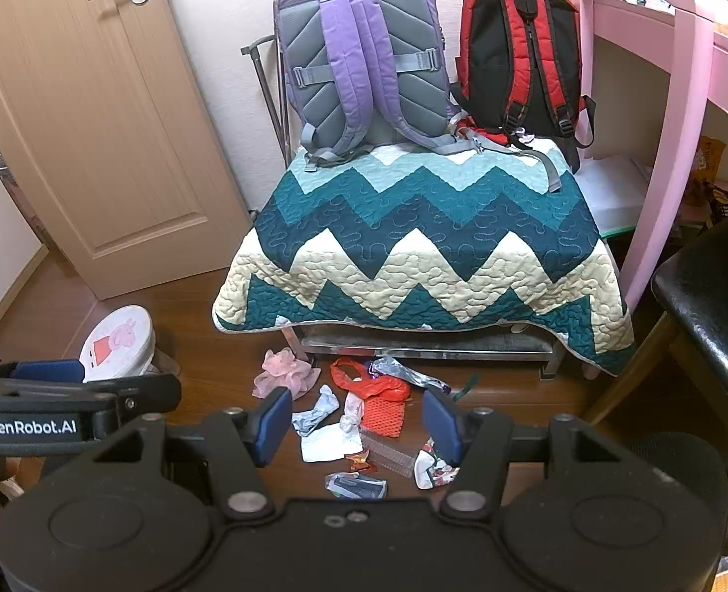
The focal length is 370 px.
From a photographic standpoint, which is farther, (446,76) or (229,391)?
(229,391)

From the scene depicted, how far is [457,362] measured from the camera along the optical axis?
0.82m

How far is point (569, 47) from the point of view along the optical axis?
1.841 feet

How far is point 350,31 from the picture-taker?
1.758ft

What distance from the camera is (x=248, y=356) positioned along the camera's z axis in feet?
3.14

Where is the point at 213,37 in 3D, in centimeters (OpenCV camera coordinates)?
(-38.6, -67.1, 73.0)

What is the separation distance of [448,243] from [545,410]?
1.502 feet

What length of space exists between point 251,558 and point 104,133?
1.17 metres

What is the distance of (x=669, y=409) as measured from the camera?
0.62 metres

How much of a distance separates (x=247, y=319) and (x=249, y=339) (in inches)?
13.25

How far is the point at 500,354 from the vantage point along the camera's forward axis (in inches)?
28.39

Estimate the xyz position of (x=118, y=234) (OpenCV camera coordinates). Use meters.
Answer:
(-0.846, -0.219, 1.071)

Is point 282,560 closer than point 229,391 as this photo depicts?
Yes

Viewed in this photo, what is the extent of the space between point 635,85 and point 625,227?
1.273 ft

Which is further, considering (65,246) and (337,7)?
(65,246)

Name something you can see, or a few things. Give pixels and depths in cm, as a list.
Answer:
- blue packet (356,484): 64.0 cm
- zigzag quilt (416,247): 54.5 cm
- crumpled pale wrapper (317,413): 77.2 cm
- white paper (326,443): 74.1 cm
- green-and-white printed pouch (432,468): 64.6 cm
- small round stool (117,343): 83.9 cm

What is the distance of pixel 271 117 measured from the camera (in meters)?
0.84

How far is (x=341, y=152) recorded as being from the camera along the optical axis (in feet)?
2.43
